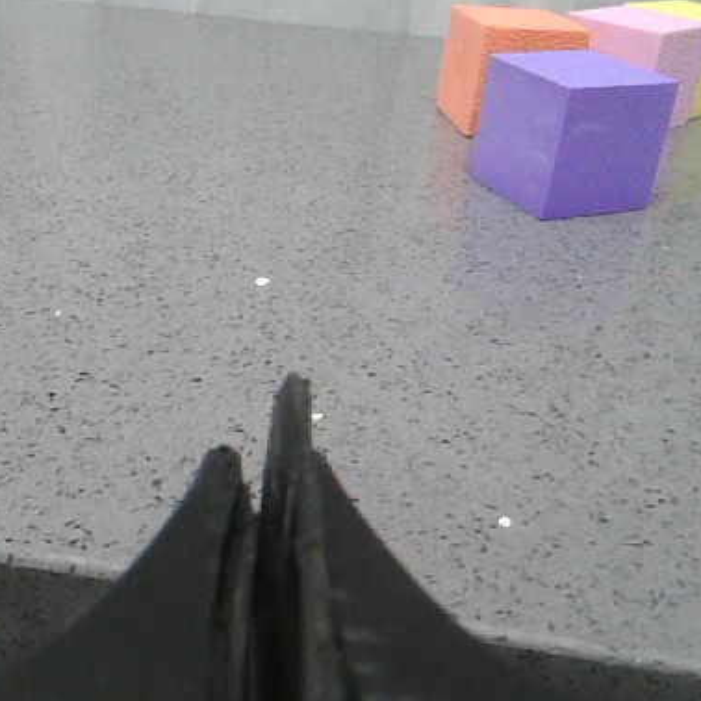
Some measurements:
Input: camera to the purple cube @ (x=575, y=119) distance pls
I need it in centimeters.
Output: 38.4 cm.
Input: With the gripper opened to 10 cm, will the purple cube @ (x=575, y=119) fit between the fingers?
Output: Yep.
